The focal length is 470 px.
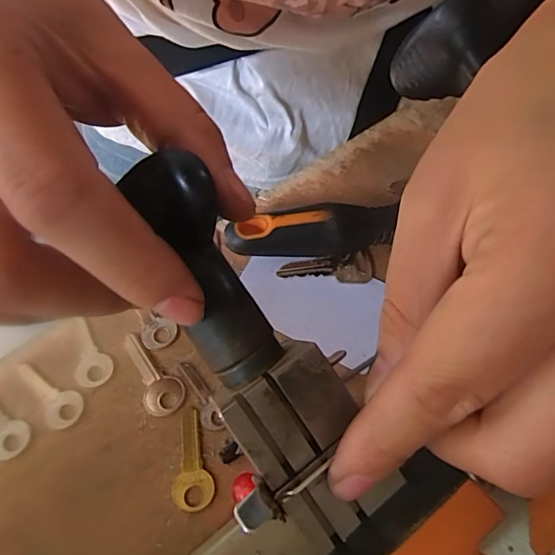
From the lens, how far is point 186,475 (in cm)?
22.6

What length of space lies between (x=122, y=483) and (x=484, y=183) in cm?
21.2

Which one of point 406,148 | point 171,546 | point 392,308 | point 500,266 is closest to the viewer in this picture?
point 500,266

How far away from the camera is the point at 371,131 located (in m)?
0.306

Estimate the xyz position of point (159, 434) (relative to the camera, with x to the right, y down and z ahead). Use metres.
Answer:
(-0.059, 0.078, 0.235)

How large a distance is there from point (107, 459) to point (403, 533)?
15.8 centimetres

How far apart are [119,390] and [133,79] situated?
16.9 cm

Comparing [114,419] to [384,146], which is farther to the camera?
[384,146]

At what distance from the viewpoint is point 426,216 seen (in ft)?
0.357

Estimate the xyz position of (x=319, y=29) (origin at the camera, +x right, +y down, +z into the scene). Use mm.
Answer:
(24, -145, 269)

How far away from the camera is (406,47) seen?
162 millimetres

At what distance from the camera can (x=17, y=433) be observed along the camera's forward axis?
0.756ft

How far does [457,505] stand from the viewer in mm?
127

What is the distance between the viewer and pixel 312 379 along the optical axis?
0.387ft

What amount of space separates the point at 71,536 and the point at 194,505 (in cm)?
5.7

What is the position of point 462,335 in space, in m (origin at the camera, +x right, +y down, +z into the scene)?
(0.034, 0.011, 0.086)

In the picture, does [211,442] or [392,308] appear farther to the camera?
[211,442]

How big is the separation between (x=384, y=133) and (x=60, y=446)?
0.857 feet

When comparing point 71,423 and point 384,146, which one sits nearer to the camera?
point 71,423

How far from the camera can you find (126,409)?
0.780 ft

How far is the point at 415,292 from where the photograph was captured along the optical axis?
0.111 m

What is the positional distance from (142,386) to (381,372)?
0.521 ft

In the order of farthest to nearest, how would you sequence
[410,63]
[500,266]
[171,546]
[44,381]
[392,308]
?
1. [44,381]
2. [171,546]
3. [410,63]
4. [392,308]
5. [500,266]
